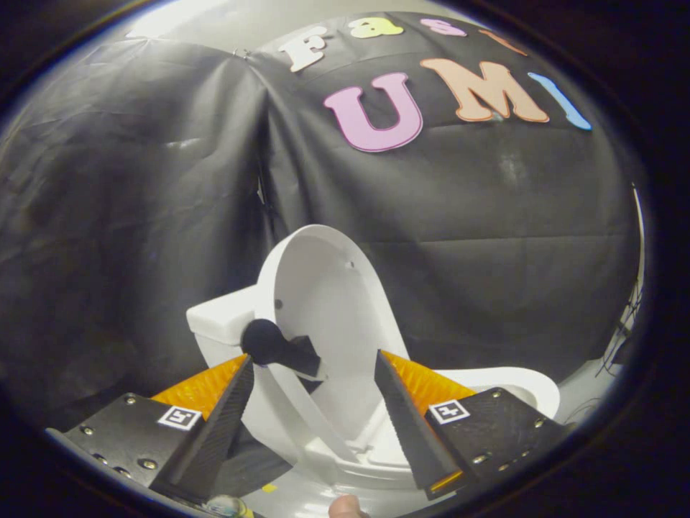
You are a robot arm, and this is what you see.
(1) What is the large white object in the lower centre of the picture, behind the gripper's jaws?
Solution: A toilet
(2) Assess if the surface at (152, 213) is at a larger distance from the camera than the surface at (451, 144).
Solution: No
(3) which of the surface at (169, 367) and the surface at (263, 245) does the camera see from farther away
Tell me briefly.
Solution: The surface at (263, 245), by depth.
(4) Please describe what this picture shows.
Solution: A fisheye view shows a two-jawed gripper in front of a white toilet with its lid raised, against a black backdrop decorated with colourful letters.
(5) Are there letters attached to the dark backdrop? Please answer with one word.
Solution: Yes
